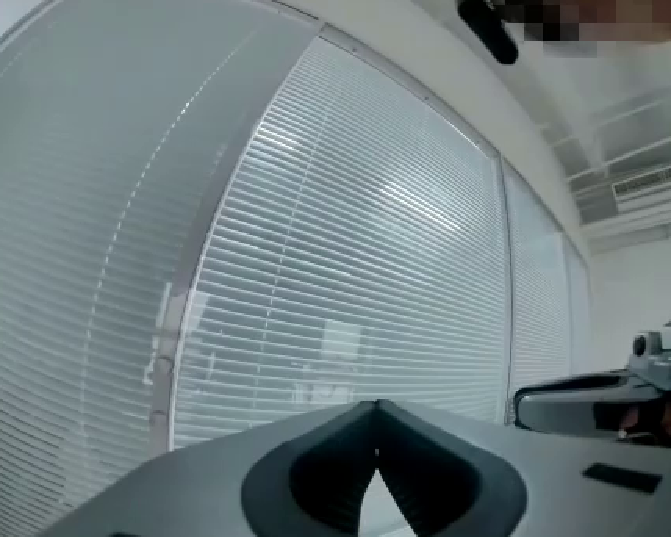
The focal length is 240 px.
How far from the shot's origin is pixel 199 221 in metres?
0.45

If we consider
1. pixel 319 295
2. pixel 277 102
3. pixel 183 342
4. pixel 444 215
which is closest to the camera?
pixel 183 342

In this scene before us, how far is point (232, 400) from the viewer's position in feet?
1.29

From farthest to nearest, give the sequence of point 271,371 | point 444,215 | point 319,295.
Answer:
point 444,215 > point 319,295 > point 271,371

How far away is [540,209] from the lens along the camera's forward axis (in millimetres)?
1225

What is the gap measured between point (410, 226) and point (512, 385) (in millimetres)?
795

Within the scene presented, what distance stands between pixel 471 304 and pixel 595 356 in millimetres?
2536

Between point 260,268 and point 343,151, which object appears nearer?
point 260,268

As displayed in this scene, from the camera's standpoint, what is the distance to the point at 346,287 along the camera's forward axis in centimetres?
54.1

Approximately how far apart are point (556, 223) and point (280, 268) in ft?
6.69

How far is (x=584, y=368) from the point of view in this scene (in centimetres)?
125.3

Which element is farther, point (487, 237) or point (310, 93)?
point (487, 237)

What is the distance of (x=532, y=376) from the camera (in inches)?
31.98

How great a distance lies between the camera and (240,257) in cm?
46.5

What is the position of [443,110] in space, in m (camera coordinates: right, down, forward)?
(0.463, -0.744, 0.919)

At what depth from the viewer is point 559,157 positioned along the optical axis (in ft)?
6.09

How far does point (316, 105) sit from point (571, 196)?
305.3 cm

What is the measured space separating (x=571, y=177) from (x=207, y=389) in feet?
11.79

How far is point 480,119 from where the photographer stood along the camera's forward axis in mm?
1068

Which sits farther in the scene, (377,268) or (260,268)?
(377,268)

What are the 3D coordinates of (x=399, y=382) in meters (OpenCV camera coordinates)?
(0.156, 0.289, 0.536)

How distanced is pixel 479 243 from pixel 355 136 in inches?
23.10

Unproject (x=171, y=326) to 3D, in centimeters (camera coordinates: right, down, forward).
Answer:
(-29.6, 9.5, 38.3)
